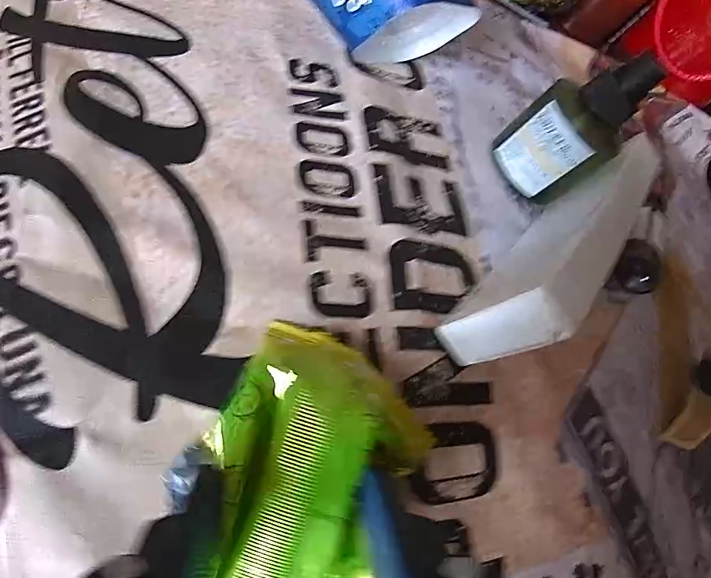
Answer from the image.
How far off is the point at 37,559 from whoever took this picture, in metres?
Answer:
About 0.088 meters.
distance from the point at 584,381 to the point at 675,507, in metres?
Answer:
About 0.107 meters.
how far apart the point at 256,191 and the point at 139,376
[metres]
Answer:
About 0.071 meters.
